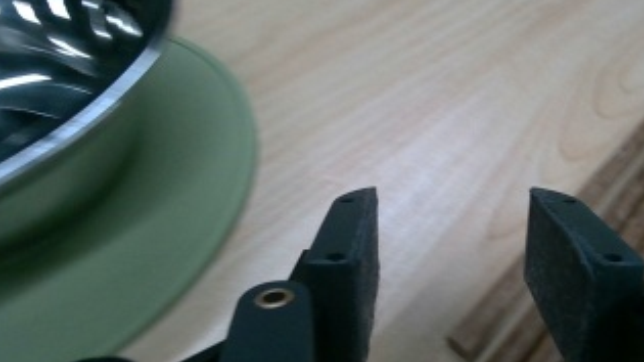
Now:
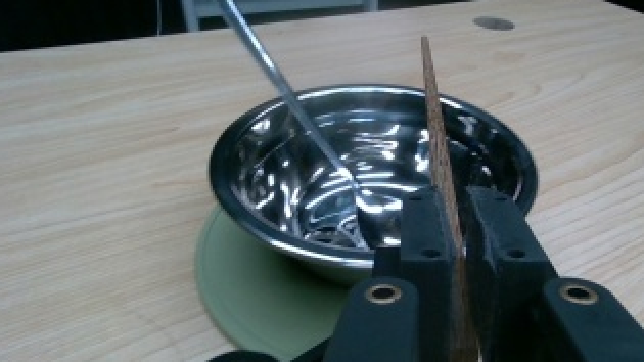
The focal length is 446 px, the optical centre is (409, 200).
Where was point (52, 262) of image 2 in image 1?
out of view
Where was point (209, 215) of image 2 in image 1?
out of view
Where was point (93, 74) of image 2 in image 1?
out of view
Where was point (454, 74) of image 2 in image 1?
out of view
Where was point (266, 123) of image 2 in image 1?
out of view
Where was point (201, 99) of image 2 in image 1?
out of view
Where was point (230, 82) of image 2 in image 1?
out of view
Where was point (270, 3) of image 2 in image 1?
out of view
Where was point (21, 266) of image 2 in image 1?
out of view
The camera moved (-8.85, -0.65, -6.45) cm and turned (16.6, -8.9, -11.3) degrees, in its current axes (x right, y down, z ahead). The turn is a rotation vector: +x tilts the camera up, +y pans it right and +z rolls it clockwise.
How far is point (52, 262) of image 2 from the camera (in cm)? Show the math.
Same point in image 1: out of view, so can't triangulate
Estimated depth ≈ 19.4 cm
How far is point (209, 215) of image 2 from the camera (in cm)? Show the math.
Same point in image 1: out of view, so can't triangulate
Estimated depth ≈ 22.1 cm
